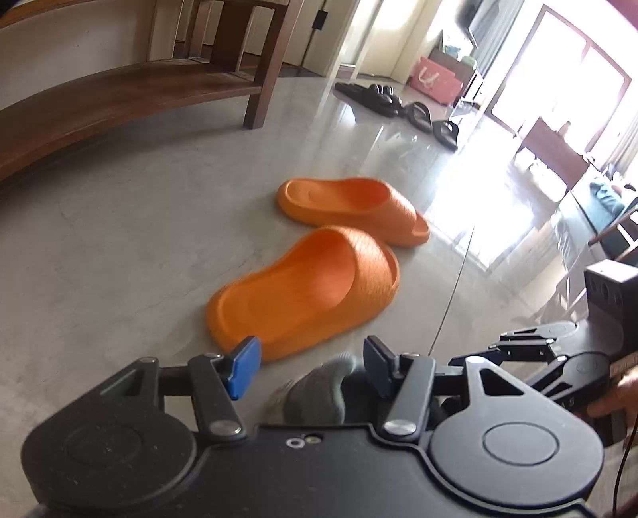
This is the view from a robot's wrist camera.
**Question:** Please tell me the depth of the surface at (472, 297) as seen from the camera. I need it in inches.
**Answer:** Approximately 16.3in.

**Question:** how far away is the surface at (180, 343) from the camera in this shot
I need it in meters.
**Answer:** Approximately 0.236m.

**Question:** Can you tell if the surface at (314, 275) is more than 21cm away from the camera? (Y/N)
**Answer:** Y.

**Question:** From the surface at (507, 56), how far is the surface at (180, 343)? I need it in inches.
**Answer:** Approximately 174.9in.

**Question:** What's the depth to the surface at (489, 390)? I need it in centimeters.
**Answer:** Approximately 7.5cm.

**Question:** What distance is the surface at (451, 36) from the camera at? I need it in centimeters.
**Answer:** Approximately 178.5cm.

